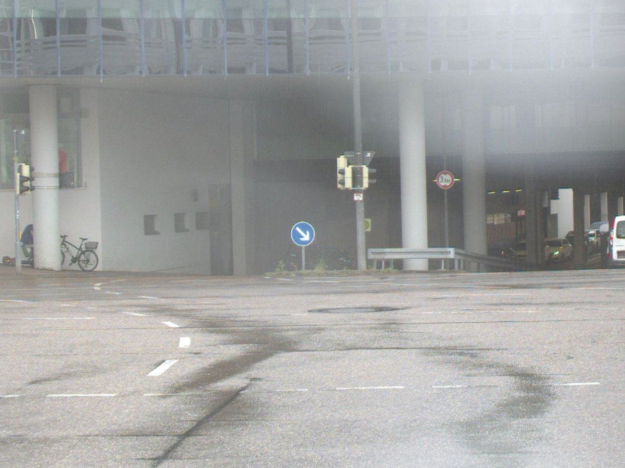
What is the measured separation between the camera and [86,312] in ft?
75.8

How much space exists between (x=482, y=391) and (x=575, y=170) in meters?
59.2

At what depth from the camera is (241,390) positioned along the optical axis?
40.3 feet

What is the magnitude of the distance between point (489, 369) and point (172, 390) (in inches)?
104

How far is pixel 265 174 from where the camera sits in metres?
63.4

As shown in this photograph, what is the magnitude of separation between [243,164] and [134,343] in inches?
1807

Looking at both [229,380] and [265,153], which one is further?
[265,153]

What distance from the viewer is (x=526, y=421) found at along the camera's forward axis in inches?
412

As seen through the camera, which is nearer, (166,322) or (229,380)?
(229,380)

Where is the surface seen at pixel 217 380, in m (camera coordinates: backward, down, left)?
(-13.42, 1.15, 0.75)

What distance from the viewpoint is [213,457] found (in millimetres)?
9155

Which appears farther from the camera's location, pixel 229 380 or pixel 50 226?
pixel 50 226

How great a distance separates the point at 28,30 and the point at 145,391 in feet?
117

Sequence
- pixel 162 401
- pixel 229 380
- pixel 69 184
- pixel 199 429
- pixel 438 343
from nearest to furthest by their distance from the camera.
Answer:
pixel 199 429 → pixel 162 401 → pixel 229 380 → pixel 438 343 → pixel 69 184

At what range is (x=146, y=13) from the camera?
4808 centimetres

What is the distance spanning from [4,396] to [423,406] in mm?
3262

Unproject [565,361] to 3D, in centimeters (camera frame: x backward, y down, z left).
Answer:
(-1460, 108, -217)

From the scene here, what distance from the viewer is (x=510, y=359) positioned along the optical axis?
14.3 m

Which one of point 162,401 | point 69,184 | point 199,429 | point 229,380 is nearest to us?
point 199,429

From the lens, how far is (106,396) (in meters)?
12.2

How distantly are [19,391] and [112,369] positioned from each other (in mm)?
1704

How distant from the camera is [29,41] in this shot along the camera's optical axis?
46889mm

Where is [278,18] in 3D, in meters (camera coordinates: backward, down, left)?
(-48.95, -6.19, 0.99)
